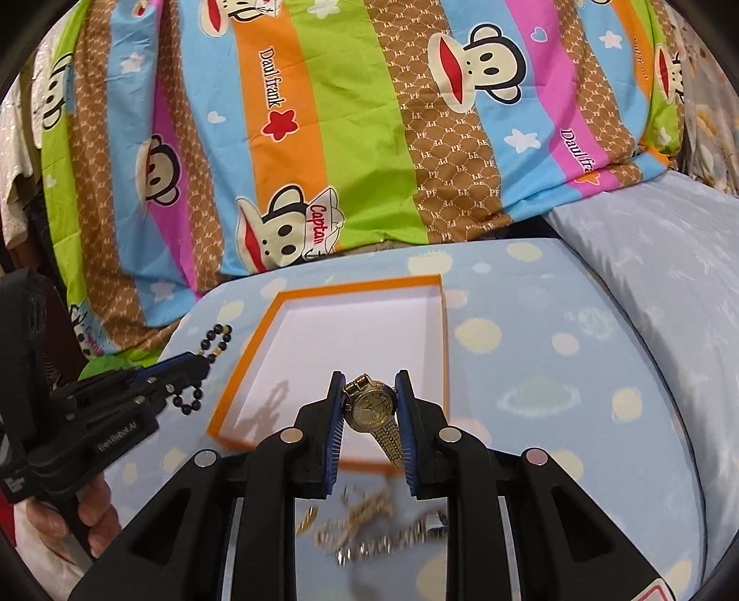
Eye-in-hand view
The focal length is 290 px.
gold watch (x, y): (372, 407)
range to point (336, 398): 96 millimetres
measured distance point (463, 321) to point (231, 155): 491 millimetres
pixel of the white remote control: Not found
